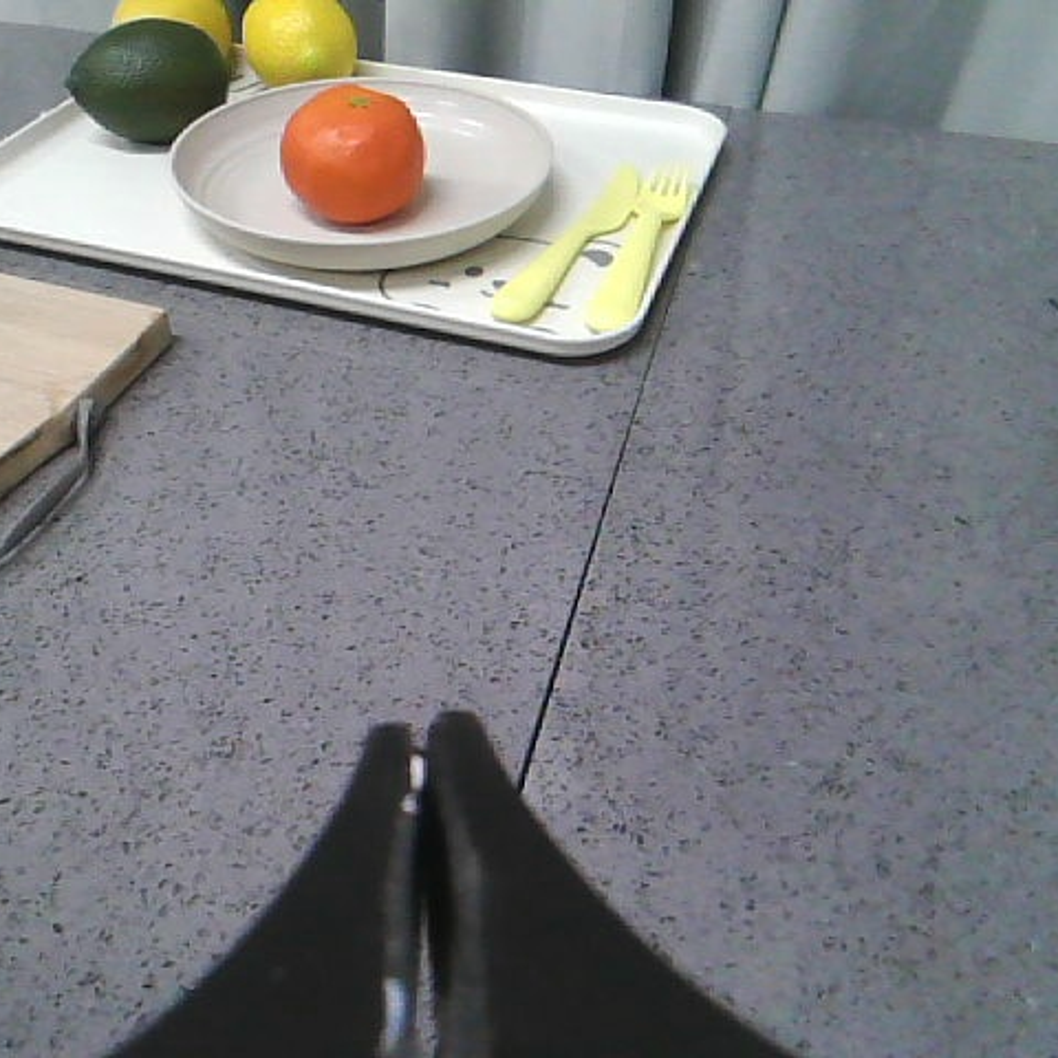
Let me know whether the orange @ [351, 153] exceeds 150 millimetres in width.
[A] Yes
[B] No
B

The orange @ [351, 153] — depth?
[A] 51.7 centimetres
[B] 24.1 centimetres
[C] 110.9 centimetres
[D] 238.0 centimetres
A

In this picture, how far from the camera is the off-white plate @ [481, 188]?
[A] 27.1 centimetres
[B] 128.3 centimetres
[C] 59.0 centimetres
C

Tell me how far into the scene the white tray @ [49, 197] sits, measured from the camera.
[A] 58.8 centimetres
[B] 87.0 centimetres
A

